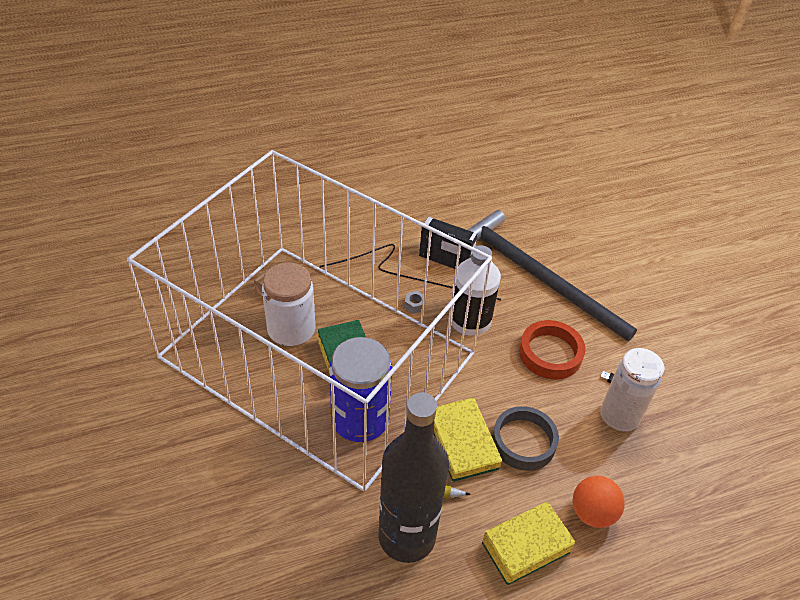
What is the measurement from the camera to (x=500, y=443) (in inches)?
42.52

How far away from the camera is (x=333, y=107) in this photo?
1.643m

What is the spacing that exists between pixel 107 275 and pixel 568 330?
766 mm

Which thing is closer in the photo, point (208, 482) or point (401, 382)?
point (208, 482)

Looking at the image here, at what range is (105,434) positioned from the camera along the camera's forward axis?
3.574 feet

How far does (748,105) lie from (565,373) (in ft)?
3.044

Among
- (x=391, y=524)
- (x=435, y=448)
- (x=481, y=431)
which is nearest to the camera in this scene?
(x=435, y=448)

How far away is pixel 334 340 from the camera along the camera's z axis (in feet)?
3.860

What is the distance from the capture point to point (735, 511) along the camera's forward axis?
105.2cm

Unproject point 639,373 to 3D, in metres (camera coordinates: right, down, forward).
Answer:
(0.323, 0.099, 1.039)

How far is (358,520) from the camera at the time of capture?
1020mm

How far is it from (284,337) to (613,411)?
0.501m

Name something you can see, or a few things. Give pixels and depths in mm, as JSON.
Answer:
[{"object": "sponge", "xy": [527, 542], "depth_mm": 974}]

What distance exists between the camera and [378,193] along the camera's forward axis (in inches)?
57.58

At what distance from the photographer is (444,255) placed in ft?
4.347

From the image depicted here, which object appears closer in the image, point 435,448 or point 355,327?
point 435,448

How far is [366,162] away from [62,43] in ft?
2.659

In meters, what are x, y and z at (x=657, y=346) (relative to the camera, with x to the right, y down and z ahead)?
(0.415, 0.075, 1.241)
